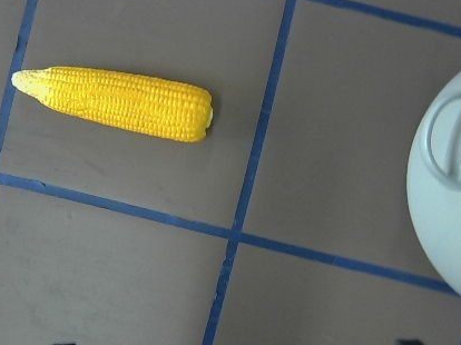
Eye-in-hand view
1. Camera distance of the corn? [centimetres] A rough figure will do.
Along the camera's viewing axis, the corn is 45 centimetres out.
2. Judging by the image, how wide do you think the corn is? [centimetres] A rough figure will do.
The corn measures 5 centimetres across.
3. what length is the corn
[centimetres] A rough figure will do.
The longest side of the corn is approximately 18 centimetres.
